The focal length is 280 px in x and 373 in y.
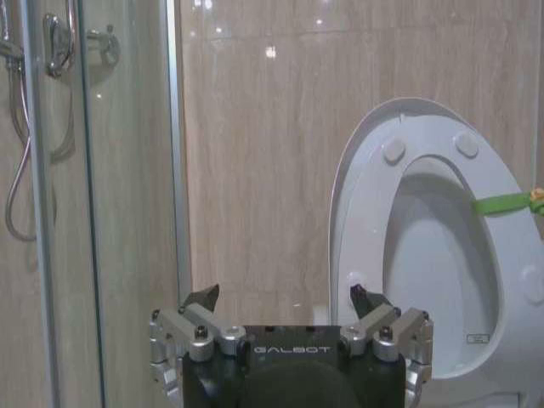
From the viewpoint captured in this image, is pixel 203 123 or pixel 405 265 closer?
pixel 405 265

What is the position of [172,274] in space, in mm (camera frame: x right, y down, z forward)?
(-315, 155, 850)

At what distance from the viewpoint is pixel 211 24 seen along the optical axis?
86.7 centimetres

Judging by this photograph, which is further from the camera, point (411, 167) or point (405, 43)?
point (405, 43)

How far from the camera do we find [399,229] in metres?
0.584

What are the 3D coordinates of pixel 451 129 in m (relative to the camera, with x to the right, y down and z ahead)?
(0.327, -0.109, 0.507)

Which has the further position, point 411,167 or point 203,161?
point 203,161

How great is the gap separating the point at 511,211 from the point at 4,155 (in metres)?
1.336

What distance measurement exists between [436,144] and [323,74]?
425 mm

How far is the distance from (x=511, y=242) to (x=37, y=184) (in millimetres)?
778

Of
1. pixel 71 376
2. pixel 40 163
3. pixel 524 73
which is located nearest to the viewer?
pixel 40 163

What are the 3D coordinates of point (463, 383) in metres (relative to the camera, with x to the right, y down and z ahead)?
(0.335, 0.234, 0.486)

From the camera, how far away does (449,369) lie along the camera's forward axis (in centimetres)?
49.2

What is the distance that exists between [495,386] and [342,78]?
0.663 meters

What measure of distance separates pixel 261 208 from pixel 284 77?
311mm

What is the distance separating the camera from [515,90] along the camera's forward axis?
81.5 cm

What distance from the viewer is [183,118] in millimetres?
861

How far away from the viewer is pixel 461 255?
565mm

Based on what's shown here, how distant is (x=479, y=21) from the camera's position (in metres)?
0.811

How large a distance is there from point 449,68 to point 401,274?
0.546m

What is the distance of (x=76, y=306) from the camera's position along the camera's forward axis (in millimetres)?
490

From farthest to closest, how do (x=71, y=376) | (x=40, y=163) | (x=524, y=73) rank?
1. (x=524, y=73)
2. (x=71, y=376)
3. (x=40, y=163)

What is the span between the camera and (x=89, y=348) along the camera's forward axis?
0.504 metres
